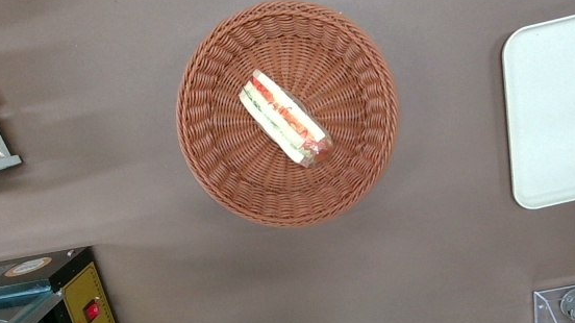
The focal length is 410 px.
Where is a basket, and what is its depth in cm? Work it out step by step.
Location: (306, 46)
Edge pixels: (287, 1), (287, 226)
Apparent size = 226 - 1 = 225 px
Actual size ≈ 29.0 cm
Distance = focal length * actual size / apparent size = 410 * 29.0 / 225 = 52.8 cm
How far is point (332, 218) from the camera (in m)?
0.570
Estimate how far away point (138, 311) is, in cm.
67.7
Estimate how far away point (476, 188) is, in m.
0.618
